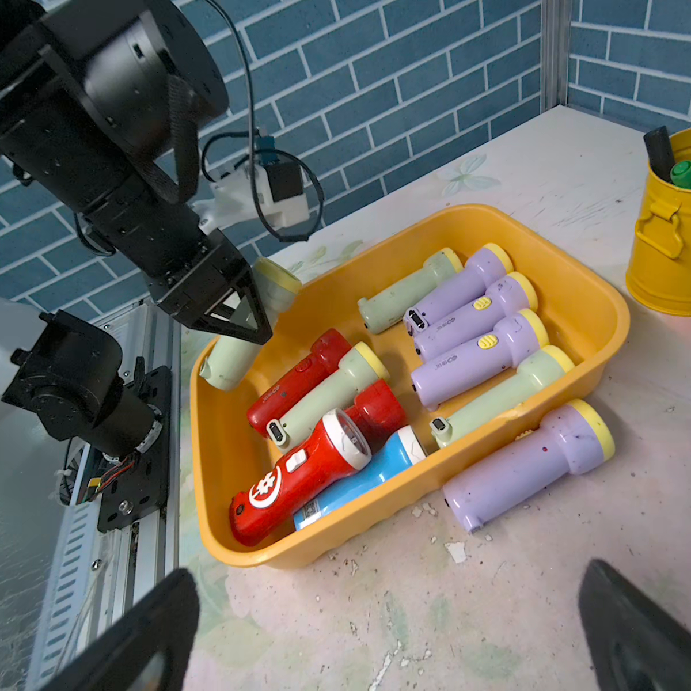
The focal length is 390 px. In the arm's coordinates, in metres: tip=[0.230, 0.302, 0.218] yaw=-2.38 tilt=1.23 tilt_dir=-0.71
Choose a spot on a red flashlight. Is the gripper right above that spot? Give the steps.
Red flashlight: pixel (332, 346)
Where the gripper would land: (467, 683)
Error right in the image: about -0.091 m
Error up in the image: about 0.244 m
Image right, in the arm's axes = (cos(yaw), sin(yaw)) = (cos(-2.38), sin(-2.38)) = (-0.724, -0.690)
Image up, in the arm's axes = (-sin(yaw), cos(yaw)) = (0.690, -0.724)
Move = error right * image right + error up * image up = -0.091 * (-0.724, -0.690) + 0.244 * (0.690, -0.724) = (0.234, -0.114) m
New position = tip + move = (0.230, 0.302) + (0.234, -0.114) = (0.464, 0.188) m
Distance to move = sqrt(0.234^2 + (-0.114)^2) = 0.260 m
Lined up (within 0.02 m)? 0.260 >= 0.02, so no
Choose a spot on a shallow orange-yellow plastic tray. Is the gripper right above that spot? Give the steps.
Shallow orange-yellow plastic tray: pixel (581, 308)
Where the gripper would land: (467, 683)
Error right in the image: about 0.136 m
Error up in the image: about 0.230 m
Image right, in the arm's axes = (cos(yaw), sin(yaw)) = (cos(-2.38), sin(-2.38)) = (-0.724, -0.690)
Image up, in the arm's axes = (-sin(yaw), cos(yaw)) = (0.690, -0.724)
Move = error right * image right + error up * image up = 0.136 * (-0.724, -0.690) + 0.230 * (0.690, -0.724) = (0.060, -0.260) m
New position = tip + move = (0.230, 0.302) + (0.060, -0.260) = (0.290, 0.042) m
Distance to move = sqrt(0.060^2 + (-0.260)^2) = 0.267 m
Lined up (within 0.02 m)? 0.267 >= 0.02, so no
